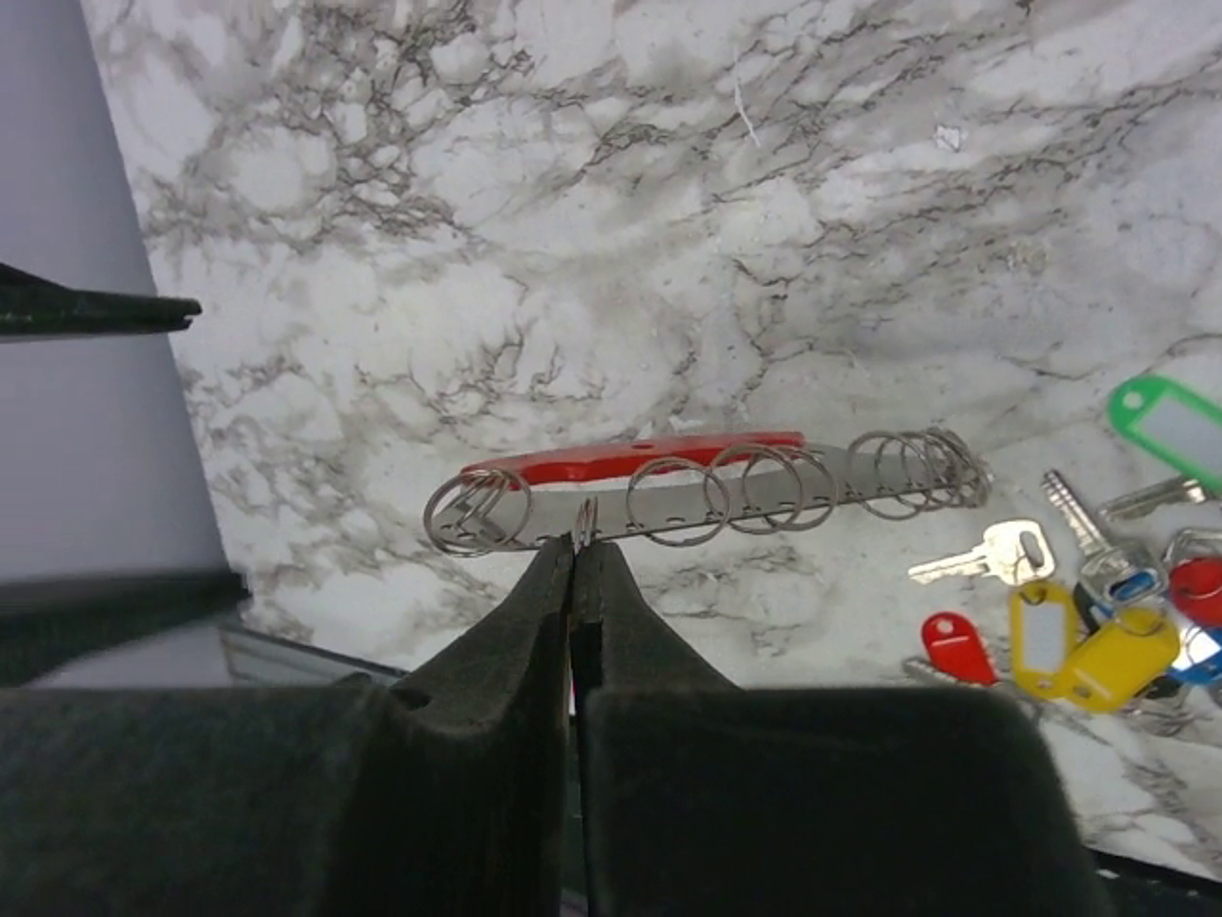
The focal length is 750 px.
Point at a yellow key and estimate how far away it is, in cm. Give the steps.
Pixel: (1121, 658)
Endpoints: (1071, 702), (1165, 617)
Span in pixels = √((1165 − 1071)² + (702 − 617)²) = 127 px
True span ≈ 4.7 cm
Depth = focal length × true span ÷ span in pixels = 750 × 4.7 ÷ 127 = 27.8 cm
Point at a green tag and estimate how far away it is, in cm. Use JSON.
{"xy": [1159, 415], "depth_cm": 24.3}
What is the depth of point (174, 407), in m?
0.659
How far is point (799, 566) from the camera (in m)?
0.335
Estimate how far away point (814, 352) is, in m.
0.307
